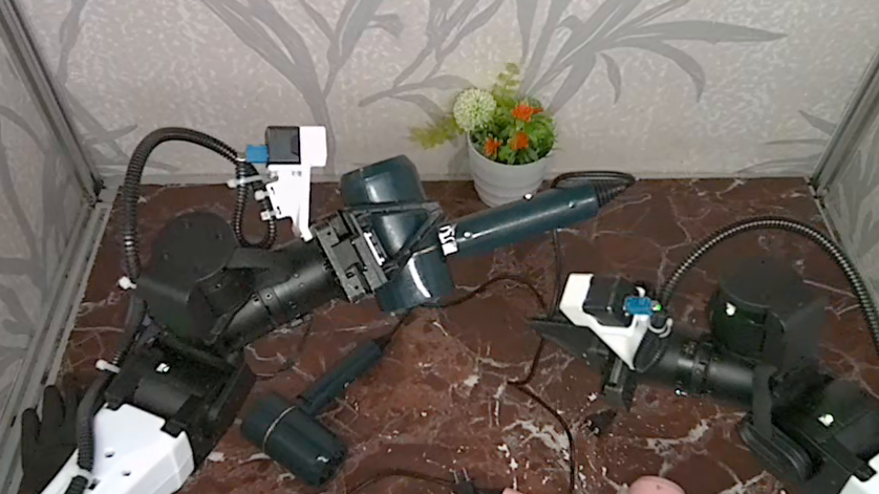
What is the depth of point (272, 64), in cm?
110.9
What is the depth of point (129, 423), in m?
0.516
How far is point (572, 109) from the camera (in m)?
1.176
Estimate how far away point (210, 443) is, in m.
0.560
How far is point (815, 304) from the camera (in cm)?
52.6
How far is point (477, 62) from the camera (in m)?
1.110
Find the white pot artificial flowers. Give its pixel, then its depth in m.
(510, 138), 1.077 m
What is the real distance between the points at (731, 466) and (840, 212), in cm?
54.1
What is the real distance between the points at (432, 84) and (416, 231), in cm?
57.8
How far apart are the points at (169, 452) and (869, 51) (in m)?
1.073
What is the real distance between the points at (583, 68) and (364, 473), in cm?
64.7
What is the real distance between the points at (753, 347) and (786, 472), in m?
0.087
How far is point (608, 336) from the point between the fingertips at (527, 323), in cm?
11.0
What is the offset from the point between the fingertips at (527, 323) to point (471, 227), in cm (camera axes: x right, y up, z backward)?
-5.2, 8.4, 5.3
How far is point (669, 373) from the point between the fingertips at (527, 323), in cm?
13.1
